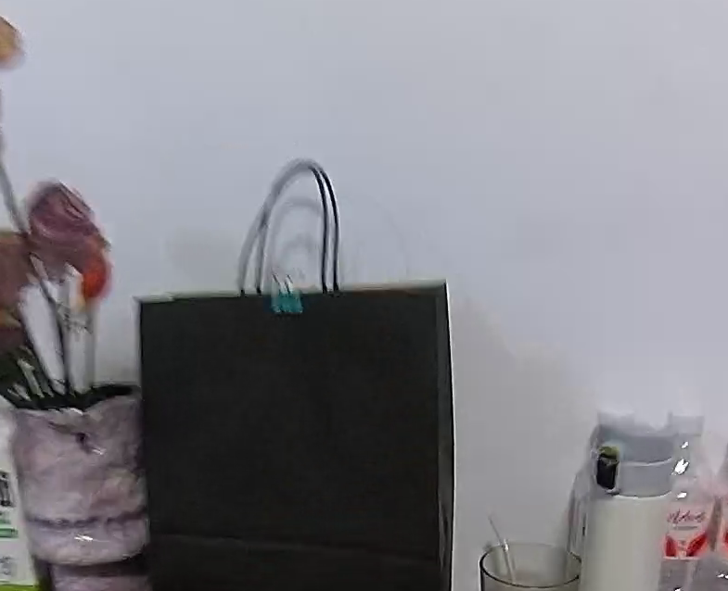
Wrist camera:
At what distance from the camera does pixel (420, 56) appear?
About 577 millimeters.

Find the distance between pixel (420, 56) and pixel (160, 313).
About 310 millimeters.

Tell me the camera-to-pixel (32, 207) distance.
About 459 millimeters.

